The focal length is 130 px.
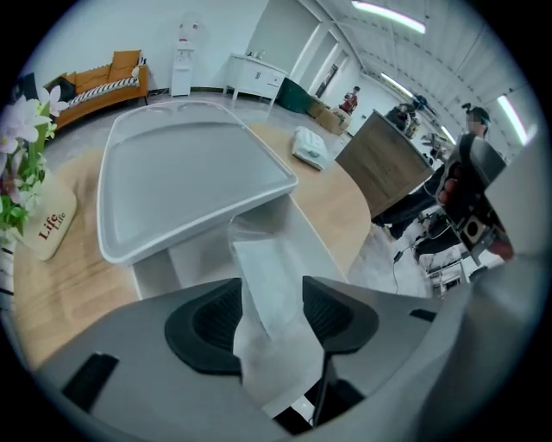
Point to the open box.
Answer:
[289,219]

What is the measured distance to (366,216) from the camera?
1.210 feet

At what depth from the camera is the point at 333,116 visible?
2.751 metres

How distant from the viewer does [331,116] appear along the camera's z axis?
278.4 cm

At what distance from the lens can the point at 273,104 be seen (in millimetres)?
2526

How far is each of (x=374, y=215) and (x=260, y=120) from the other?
186.8 centimetres

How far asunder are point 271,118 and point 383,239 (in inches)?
92.72

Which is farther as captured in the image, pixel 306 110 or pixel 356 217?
pixel 306 110

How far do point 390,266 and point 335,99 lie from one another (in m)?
5.215

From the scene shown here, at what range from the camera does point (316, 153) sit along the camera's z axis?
35.0 centimetres

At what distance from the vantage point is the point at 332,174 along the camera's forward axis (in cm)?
41.2

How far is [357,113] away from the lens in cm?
375.8

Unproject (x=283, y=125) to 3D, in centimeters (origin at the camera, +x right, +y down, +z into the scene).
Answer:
(14.4, -145.4, 187.0)

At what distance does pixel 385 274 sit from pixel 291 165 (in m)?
1.396

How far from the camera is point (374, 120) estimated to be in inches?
20.46

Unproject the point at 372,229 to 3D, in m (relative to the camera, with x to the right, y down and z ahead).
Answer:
(1.055, 0.155, 1.208)

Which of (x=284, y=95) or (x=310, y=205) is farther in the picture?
(x=284, y=95)

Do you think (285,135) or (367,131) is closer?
(285,135)
